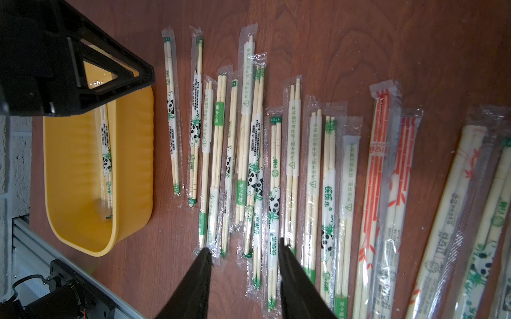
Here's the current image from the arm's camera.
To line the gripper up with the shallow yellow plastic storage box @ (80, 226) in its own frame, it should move 25.7 cm left and 12.1 cm down.
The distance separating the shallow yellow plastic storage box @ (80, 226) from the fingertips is 31.5 cm.
